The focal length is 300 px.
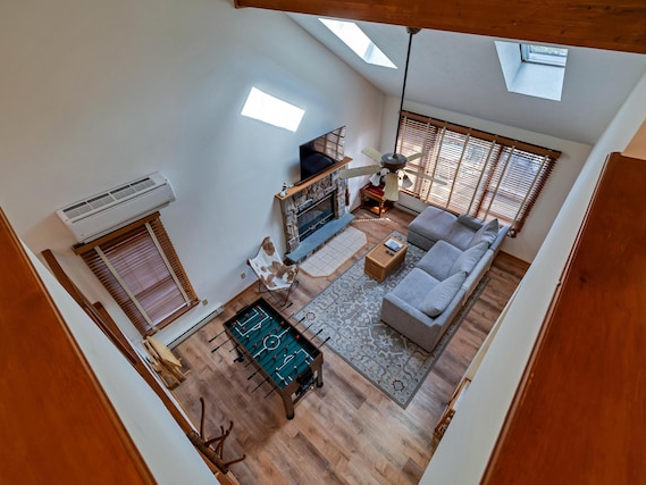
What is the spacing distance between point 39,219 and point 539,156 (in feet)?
19.3

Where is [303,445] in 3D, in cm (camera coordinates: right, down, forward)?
(-20, 215, 322)

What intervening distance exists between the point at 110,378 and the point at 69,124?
8.55 feet

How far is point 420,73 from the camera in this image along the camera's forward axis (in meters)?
3.75

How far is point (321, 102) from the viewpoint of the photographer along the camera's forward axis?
174 inches

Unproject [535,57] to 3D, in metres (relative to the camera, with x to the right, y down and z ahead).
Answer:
(2.19, -1.91, 3.03)

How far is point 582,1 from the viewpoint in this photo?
4.88ft

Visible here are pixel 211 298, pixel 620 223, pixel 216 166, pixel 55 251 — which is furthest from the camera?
pixel 211 298

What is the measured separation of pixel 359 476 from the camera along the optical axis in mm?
2995

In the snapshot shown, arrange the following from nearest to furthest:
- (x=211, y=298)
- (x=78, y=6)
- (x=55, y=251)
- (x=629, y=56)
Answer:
(x=629, y=56)
(x=78, y=6)
(x=55, y=251)
(x=211, y=298)

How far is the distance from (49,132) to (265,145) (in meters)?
2.11

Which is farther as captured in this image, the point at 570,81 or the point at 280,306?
the point at 280,306

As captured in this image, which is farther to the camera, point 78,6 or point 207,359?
point 207,359

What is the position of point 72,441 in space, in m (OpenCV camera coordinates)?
(-0.39, 0.31, 0.49)

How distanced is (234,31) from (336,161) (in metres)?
2.46

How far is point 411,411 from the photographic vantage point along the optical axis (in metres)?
3.44

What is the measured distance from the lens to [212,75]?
10.4 ft

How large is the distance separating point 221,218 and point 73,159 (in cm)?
160

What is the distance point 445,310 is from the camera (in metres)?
3.69

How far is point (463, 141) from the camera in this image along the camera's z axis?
4.95 metres

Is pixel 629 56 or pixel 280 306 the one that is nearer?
pixel 629 56

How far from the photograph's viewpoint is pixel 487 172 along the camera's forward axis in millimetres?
4945

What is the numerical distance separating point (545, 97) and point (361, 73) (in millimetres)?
2655
